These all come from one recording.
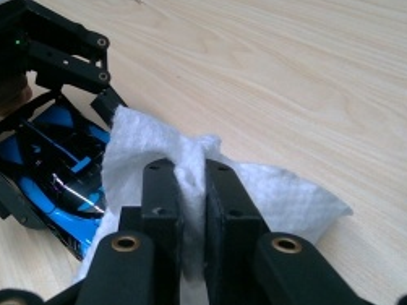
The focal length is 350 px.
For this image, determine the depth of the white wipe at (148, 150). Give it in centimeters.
11.0
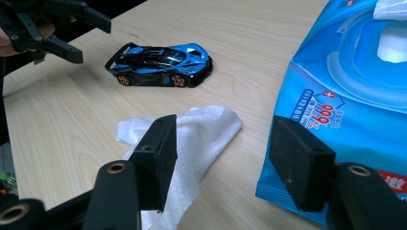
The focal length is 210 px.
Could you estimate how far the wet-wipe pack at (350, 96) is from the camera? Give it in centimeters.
12.2
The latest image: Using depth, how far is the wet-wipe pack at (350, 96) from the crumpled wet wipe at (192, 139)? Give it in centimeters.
11.3
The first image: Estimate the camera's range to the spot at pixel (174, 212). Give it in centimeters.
7.5
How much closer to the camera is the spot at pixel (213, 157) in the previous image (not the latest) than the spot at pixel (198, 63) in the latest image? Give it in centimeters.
14.8
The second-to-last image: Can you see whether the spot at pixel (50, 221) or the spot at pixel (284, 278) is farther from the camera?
spot at pixel (50, 221)
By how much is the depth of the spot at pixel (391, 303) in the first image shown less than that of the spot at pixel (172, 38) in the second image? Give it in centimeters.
22.8
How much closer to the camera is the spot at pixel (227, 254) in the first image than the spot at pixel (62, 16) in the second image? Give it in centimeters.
23.1
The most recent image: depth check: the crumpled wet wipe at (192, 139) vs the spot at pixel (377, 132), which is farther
crumpled wet wipe at (192, 139)
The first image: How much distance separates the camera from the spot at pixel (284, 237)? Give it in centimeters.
7.2
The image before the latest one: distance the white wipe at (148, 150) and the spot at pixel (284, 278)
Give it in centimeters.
6.2
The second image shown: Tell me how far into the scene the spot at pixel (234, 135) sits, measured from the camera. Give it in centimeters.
19.7
